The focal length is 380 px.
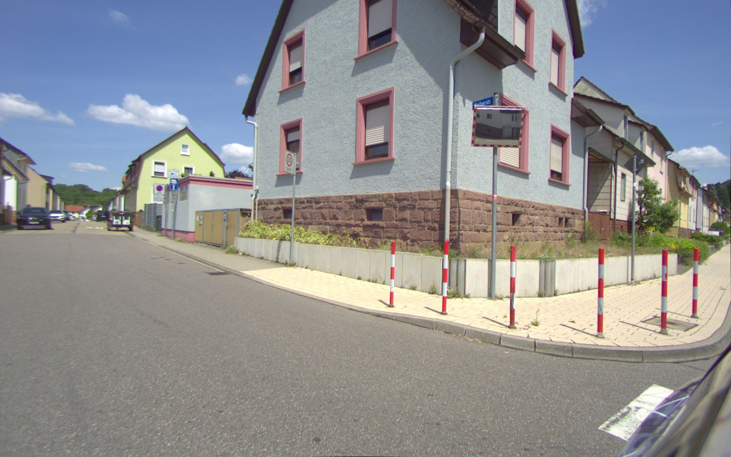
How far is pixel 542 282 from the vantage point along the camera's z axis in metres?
7.22

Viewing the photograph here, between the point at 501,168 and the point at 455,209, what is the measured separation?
2.31 metres

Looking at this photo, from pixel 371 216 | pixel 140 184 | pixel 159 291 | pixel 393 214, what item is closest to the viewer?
pixel 159 291

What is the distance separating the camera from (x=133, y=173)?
136 ft

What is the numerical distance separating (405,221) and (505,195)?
107 inches

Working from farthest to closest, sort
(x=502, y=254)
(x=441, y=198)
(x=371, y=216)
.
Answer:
(x=371, y=216) > (x=441, y=198) > (x=502, y=254)

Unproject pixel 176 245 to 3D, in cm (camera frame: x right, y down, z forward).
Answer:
(-827, 94, 1696)

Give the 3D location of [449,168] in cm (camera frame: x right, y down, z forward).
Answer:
(189, -115, 810)

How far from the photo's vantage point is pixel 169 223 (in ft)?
77.1

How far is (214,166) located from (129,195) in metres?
11.1

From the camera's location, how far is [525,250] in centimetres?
771

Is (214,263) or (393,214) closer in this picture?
(393,214)

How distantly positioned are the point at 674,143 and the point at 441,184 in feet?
95.5

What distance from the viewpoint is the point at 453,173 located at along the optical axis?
26.7 ft

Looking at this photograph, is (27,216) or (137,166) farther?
(137,166)

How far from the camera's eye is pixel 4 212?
33.9 metres

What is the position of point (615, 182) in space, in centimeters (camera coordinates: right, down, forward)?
(1163, -183, 1722)

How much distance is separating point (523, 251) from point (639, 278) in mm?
4631

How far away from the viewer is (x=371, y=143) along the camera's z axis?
33.5 feet

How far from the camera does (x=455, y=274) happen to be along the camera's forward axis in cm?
703

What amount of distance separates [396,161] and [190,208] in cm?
1359

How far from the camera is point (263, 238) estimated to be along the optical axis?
12.4 m

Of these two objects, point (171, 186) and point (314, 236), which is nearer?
point (314, 236)
